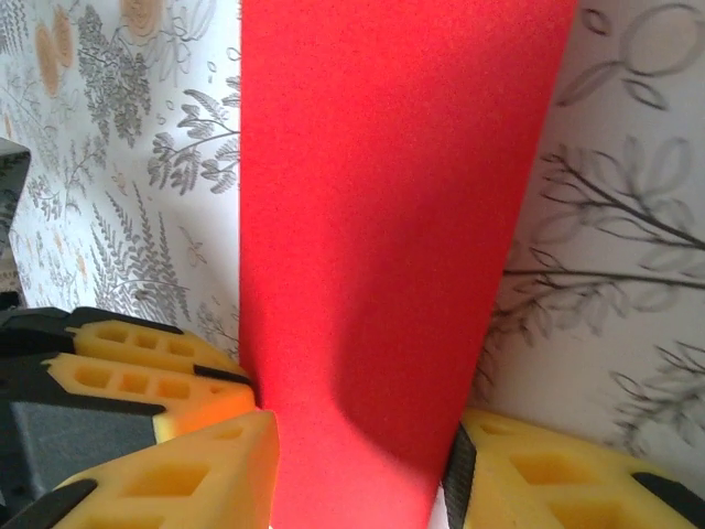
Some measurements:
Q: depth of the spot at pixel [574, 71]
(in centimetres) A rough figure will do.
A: about 7 cm
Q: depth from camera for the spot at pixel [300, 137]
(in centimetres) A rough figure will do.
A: about 11 cm
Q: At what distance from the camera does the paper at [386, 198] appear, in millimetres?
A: about 92 mm
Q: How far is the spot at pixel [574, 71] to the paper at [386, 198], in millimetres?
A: about 41 mm
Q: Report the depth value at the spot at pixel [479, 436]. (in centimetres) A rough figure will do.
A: about 8 cm
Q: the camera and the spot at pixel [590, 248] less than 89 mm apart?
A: yes
